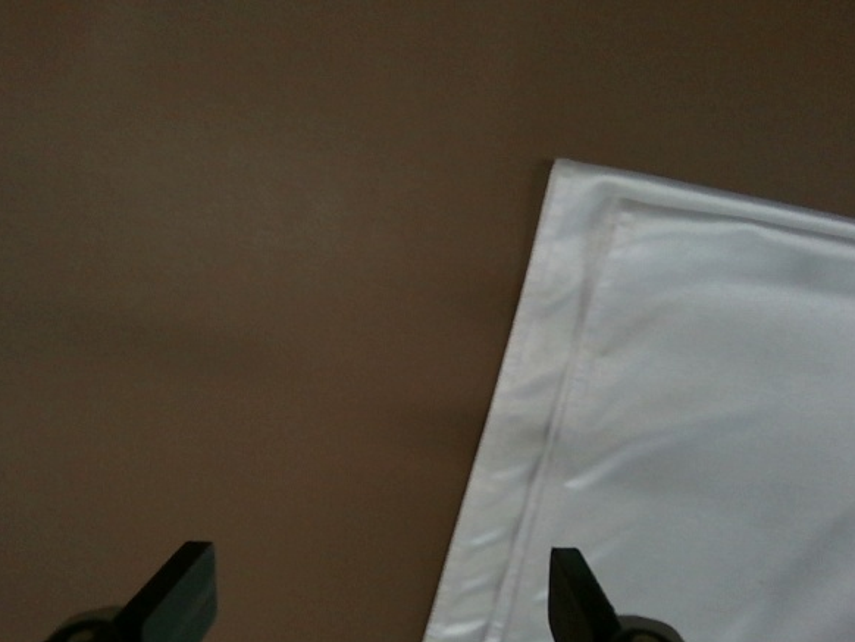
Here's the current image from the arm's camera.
Left or right: which way must the jaws travel to line up with the cloth at pixel (683, 432)? Reply in plain English.
Pretty sure it's right.

From this vantage point, how far off is the cloth at pixel (683, 432)? Reply in plain English.
Close to 37 cm.

